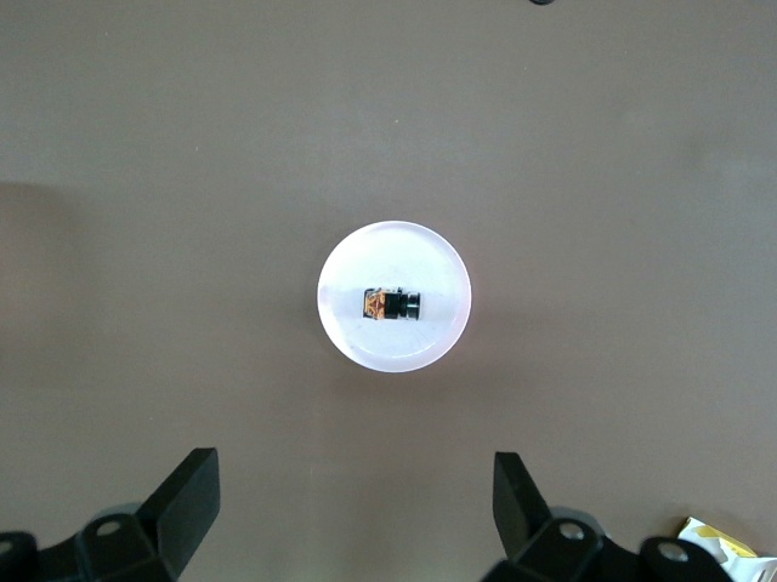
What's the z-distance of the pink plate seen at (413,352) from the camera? 0.588m.
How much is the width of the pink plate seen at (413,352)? 0.186m.
